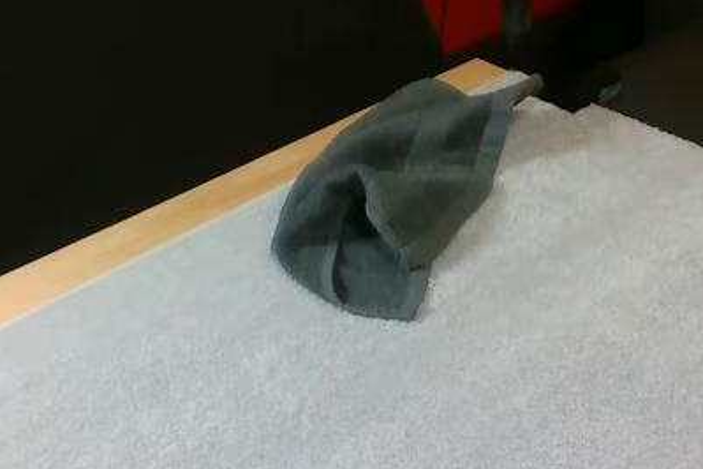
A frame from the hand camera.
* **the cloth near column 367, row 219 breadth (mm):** 109
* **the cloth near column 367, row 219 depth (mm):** 715
